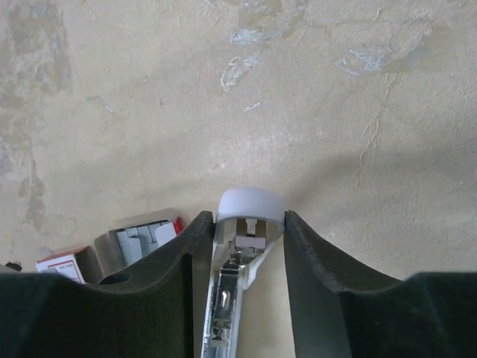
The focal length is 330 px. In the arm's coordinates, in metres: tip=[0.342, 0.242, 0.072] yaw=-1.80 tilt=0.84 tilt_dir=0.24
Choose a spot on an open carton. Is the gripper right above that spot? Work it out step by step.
Open carton: at (142, 239)
Spot straight below the gripper: (248, 217)
Gap right in the image ≈ -0.122 m
Gap up in the image ≈ -0.046 m
Image right, in the arm's axes = (cos(yaw), sin(yaw)) = (cos(-1.80), sin(-1.80)) = (-0.227, -0.974)
Image up, in the arm's axes = (-sin(yaw), cos(yaw)) = (0.974, -0.227)
Move = gap right × image right + gap up × image up = -0.122 × (-0.227, -0.974) + (-0.046) × (0.974, -0.227) = (-0.017, 0.129) m
Goal = tip + move = (0.342, 0.242) + (-0.017, 0.129) = (0.325, 0.371) m
Distance to move = √((-0.017)² + 0.129²) = 0.130 m
Lined up (within 0.02 m)? 0.130 ≥ 0.02, so no
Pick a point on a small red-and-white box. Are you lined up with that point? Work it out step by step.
Small red-and-white box: at (64, 265)
Spot straight below the gripper: (248, 217)
Gap right in the image ≈ -0.214 m
Gap up in the image ≈ -0.083 m
Image right, in the arm's axes = (cos(yaw), sin(yaw)) = (cos(-1.80), sin(-1.80)) = (-0.227, -0.974)
Image up, in the arm's axes = (-sin(yaw), cos(yaw)) = (0.974, -0.227)
Move = gap right × image right + gap up × image up = -0.214 × (-0.227, -0.974) + (-0.083) × (0.974, -0.227) = (-0.032, 0.227) m
Goal = tip + move = (0.342, 0.242) + (-0.032, 0.227) = (0.310, 0.469) m
Distance to move = √((-0.032)² + 0.227²) = 0.229 m
Lined up (within 0.02 m)? 0.229 ≥ 0.02, so no
